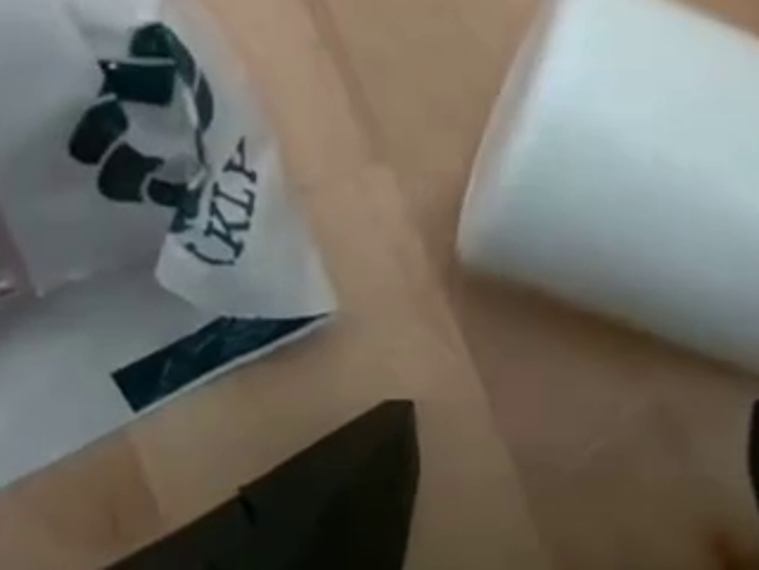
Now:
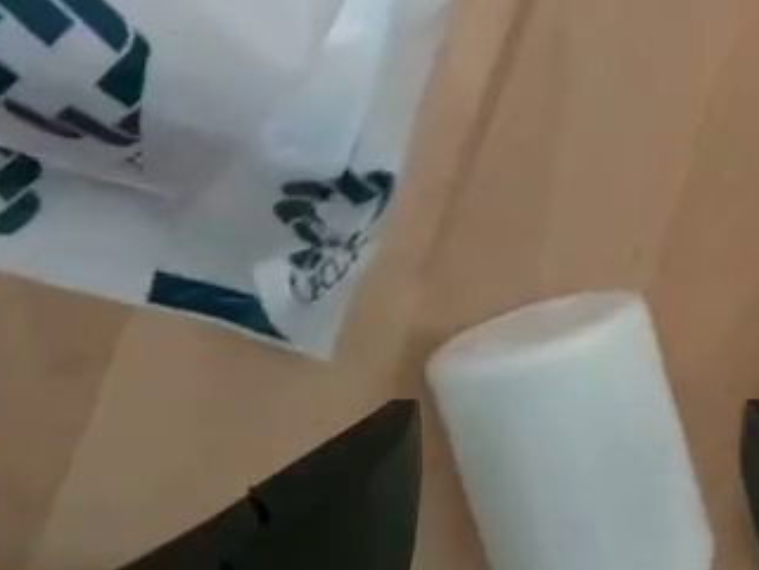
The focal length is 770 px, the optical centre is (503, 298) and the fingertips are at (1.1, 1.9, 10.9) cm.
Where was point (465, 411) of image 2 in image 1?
[541, 208]
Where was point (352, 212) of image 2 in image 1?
[170, 117]
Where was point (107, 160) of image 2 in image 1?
out of view
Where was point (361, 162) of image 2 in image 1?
[111, 42]
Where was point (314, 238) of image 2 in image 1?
[179, 191]
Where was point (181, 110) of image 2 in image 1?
out of view
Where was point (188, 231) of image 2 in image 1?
[93, 306]
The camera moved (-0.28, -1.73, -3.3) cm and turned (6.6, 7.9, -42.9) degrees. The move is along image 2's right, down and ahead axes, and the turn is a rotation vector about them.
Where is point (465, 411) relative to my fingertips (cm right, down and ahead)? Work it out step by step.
Same point in image 1: (541, 208)
Lens distortion: small
Corrected for the turn = (541, 208) rotated by (-6.6, -7.9, 42.9) degrees = (463, 301)
Disparity in y = 301 - 411 = -110 px
Pixels from centre = 301 - 298 = 3 px
Depth = (focal length × move down - pixels from centre × move ahead) / disparity = (770 × (-1.73) - 3 × (-3.3)) / (-110) = (-1332.1 - (-9.9)) / (-110) = -1322.2 / (-110) = 12.0 cm
Right of the camera = (x - centre x) × depth / focal length = (465 - 503) × 12.0 / 770 = -0.6 cm
Down from the camera = (y - centre y) × depth / focal length = (411 - 298) × 12.0 / 770 = 1.8 cm
From the fingertips = (right, down, depth) - fingertips = (-0.6, 1.8, 12.0) - (1.1, 1.9, 10.9) = (-1.7, -0.1, 1.1) cm
If I closed now, would that point be between the fingertips? maybe
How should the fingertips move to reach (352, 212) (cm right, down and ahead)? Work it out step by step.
Same point in image 1: (170, 117)
Lens distortion: small
Corrected for the turn = (170, 117) rotated by (-6.6, -7.9, 42.9) degrees = (252, -24)
Disparity in y = -24 - 212 = -236 px
Pixels from centre = -24 - 298 = -322 px
Depth = (focal length × move down - pixels from centre × move ahead) / disparity = (770 × (-1.73) - (-322) × (-3.3)) / (-236) = (-1332.1 - 1062.6) / (-236) = -2394.7 / (-236) = 10.1 cm
Right of the camera = (x - centre x) × depth / focal length = (352 - 503) × 10.1 / 770 = -2.0 cm
Down from the camera = (y - centre y) × depth / focal length = (212 - 298) × 10.1 / 770 = -1.1 cm
From the fingertips = (right, down, depth) - fingertips = (-2.0, -1.1, 10.1) - (1.1, 1.9, 10.9) = (-3.1, -3.0, -0.8) cm
If I closed now, would that point be between the fingertips? no
